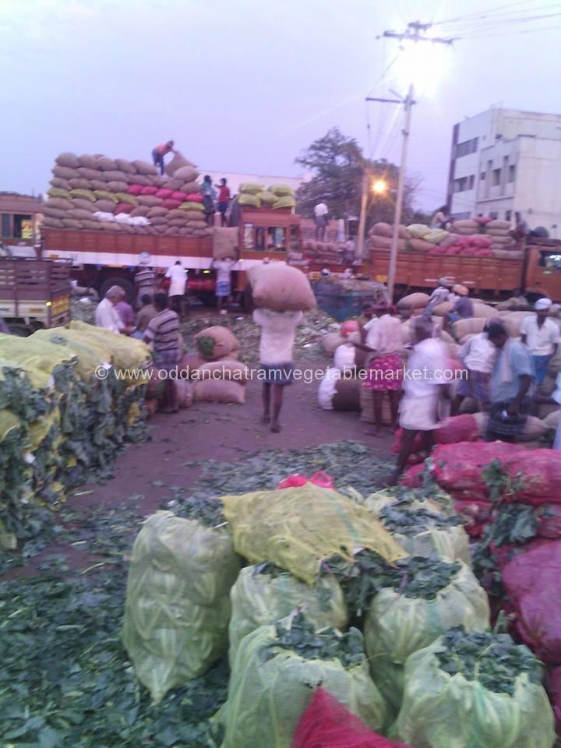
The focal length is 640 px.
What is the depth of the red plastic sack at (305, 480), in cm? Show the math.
Edges: (278, 484), (334, 484)
True size ≈ 28.3 cm
Size in the image = 334 - 278 = 56 px
Distance from the camera = focal length * true size / size in the image = 640 * 28.3 / 56 = 323.4 cm
